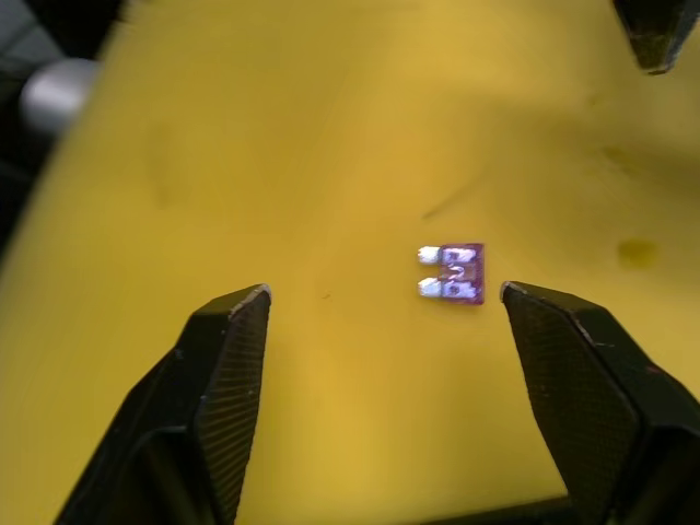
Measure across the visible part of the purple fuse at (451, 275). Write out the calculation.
Physical span: about 1.7 cm
Edge pixels: (451, 245), (451, 301)
Span in pixels = 301 - 245 = 56 px
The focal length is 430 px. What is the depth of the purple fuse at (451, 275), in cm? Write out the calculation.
Depth = focal length * physical span / span in pixels = 430 * 1.7 / 56 = 13.1 cm
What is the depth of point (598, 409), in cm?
6.5
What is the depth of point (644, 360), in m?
0.065
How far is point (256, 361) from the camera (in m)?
0.088
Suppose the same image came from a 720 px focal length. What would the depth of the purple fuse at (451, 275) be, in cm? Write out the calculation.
Depth = focal length * physical span / span in pixels = 720 * 1.7 / 56 = 21.9 cm
